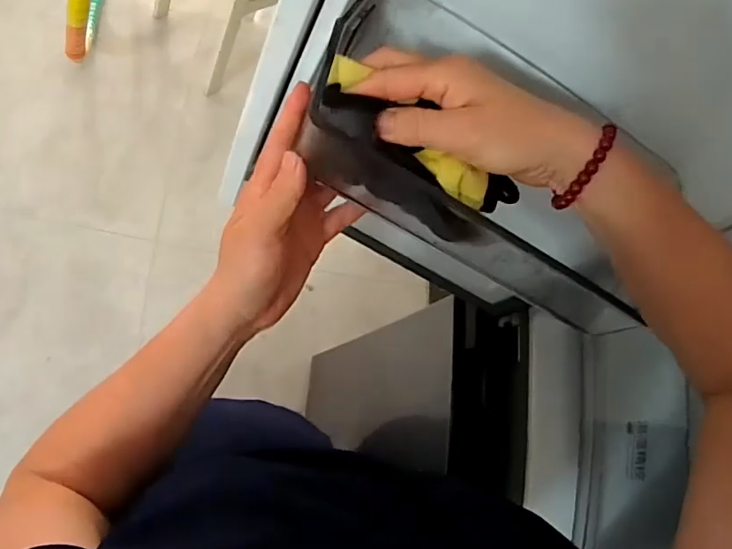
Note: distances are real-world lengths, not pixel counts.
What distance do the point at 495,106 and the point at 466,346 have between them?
0.523 meters

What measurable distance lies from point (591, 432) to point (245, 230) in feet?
1.769

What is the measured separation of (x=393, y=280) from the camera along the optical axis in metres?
1.541

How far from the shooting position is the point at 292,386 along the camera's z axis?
1424 millimetres

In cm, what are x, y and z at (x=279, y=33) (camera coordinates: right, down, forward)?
(-5.5, -15.9, 33.3)

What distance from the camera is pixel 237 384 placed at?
133.4 cm

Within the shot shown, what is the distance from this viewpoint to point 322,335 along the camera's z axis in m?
1.579

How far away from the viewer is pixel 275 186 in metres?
0.333

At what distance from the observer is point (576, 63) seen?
13.75 inches

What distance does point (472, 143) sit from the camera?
0.938 ft

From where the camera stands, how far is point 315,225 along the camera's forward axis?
38.1 centimetres

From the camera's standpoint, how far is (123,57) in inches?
66.90

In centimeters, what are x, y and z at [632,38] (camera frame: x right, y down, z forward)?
(18.8, -15.1, 31.5)

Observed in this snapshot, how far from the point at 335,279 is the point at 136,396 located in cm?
119.5

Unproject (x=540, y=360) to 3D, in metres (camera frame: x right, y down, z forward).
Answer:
(0.241, 0.123, 0.723)
